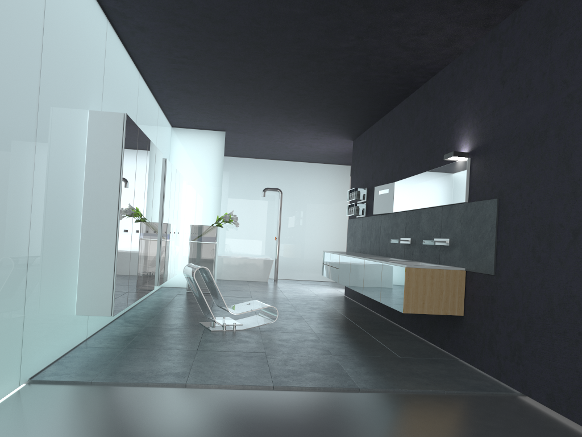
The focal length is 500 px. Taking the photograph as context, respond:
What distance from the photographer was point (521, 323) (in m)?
4.75

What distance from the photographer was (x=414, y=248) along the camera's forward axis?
7664 millimetres

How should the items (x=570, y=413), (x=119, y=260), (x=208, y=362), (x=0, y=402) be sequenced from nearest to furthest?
1. (x=0, y=402)
2. (x=570, y=413)
3. (x=208, y=362)
4. (x=119, y=260)

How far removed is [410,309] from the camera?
5.85 m

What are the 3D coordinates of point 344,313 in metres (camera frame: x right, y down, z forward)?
(0.97, 1.54, 9.20)

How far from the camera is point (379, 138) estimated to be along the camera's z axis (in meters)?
9.99

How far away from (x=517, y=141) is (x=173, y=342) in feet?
14.4

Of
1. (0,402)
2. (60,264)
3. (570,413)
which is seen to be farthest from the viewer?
(60,264)

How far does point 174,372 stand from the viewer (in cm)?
472

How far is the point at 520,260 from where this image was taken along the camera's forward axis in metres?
4.83

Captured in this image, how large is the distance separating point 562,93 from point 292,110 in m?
5.97

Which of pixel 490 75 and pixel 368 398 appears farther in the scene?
pixel 490 75

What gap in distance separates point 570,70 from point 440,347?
370 centimetres

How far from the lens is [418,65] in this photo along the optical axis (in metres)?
6.91

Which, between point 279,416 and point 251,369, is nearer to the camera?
point 279,416

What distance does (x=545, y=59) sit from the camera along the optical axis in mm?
4613

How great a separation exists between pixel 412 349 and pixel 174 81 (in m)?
5.60

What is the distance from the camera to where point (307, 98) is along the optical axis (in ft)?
29.1

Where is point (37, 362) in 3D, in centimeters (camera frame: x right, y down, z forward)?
(-222, 116, 443)

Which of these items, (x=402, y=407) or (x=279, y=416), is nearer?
(x=279, y=416)

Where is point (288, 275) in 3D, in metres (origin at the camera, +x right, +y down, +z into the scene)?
(-0.08, 1.45, 16.03)

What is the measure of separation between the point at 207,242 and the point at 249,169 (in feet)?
17.2

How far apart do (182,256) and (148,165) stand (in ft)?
17.1
